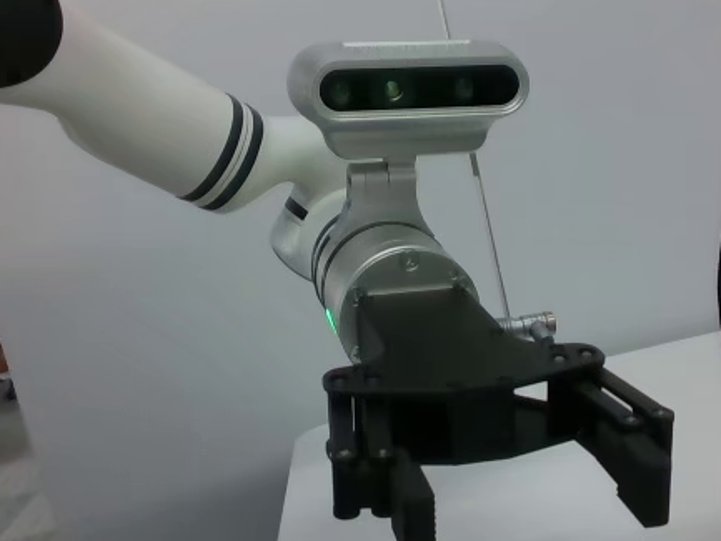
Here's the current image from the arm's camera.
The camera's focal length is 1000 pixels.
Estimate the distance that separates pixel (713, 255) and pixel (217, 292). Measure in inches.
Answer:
About 16 in
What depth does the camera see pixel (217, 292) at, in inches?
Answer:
About 33 in
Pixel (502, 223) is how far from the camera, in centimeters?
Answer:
About 83 cm
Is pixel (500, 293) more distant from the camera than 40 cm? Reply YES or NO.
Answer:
YES
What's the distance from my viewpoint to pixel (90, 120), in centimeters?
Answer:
About 48 cm
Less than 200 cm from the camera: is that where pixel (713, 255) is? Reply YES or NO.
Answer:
YES
